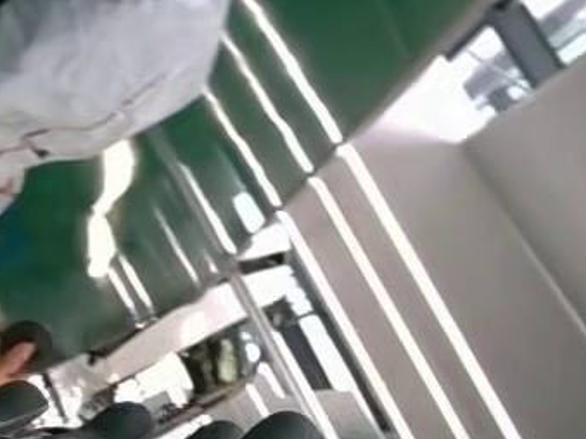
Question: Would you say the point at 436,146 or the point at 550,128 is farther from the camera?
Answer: point at 436,146

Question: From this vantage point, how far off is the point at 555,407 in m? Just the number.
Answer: 3.46

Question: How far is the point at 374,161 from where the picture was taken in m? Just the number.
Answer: 3.70

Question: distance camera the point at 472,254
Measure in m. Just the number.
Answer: 3.60

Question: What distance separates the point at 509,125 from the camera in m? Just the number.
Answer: 3.37

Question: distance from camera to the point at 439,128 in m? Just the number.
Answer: 3.71

